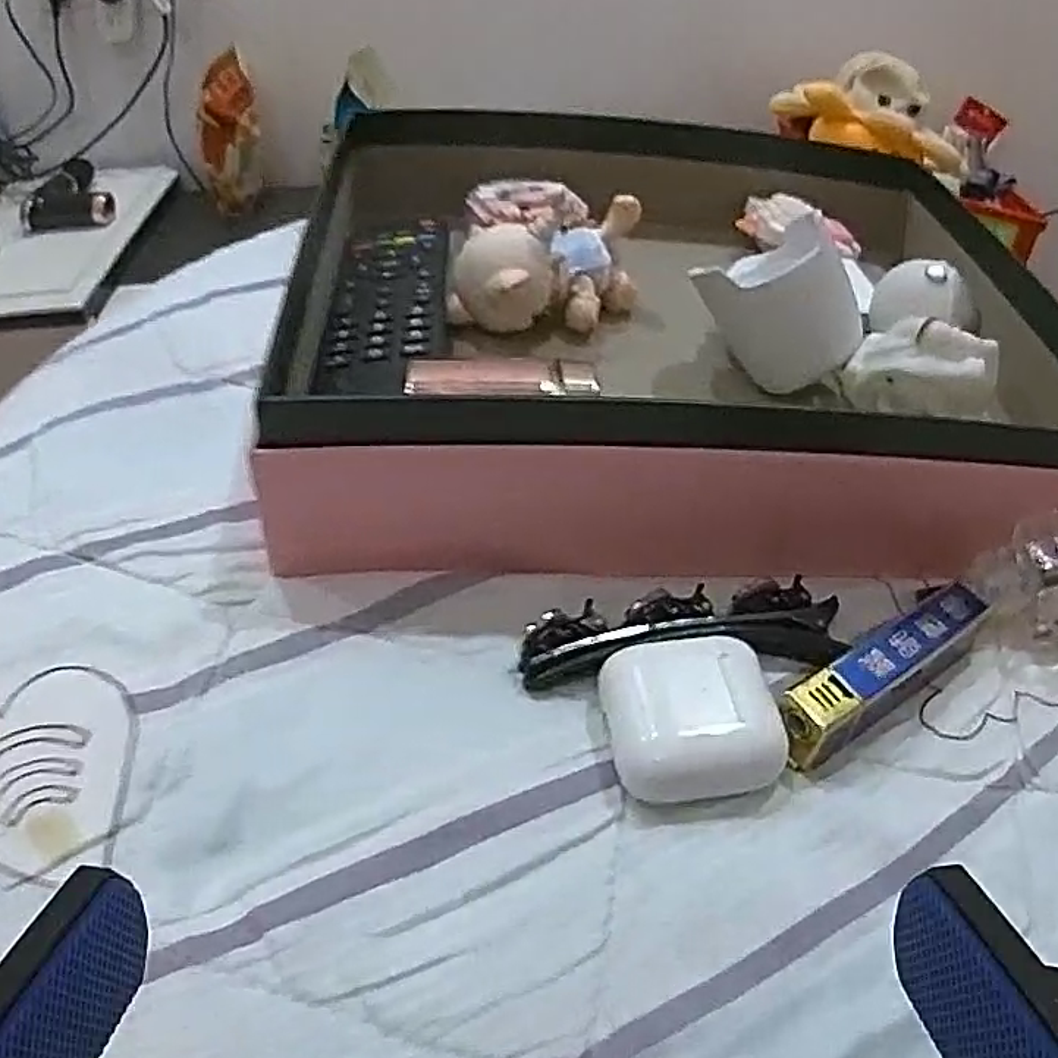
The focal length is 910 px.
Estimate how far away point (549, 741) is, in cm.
21.9
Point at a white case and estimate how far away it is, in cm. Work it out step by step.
Position in the image: (693, 725)
Opposite edges: (610, 740), (775, 700)
Apparent size = √((775 − 610)² + (740 − 700)²) = 170 px
True size ≈ 4.1 cm
Depth = focal length × true size ÷ apparent size = 910 × 4.1 ÷ 170 = 21.9 cm
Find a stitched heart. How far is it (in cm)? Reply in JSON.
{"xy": [30, 757], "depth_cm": 20.0}
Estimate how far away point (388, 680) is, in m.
0.23
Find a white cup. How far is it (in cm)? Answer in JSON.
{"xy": [785, 317], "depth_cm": 28.8}
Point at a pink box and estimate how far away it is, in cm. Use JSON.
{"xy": [683, 515], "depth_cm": 24.1}
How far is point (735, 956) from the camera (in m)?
0.18
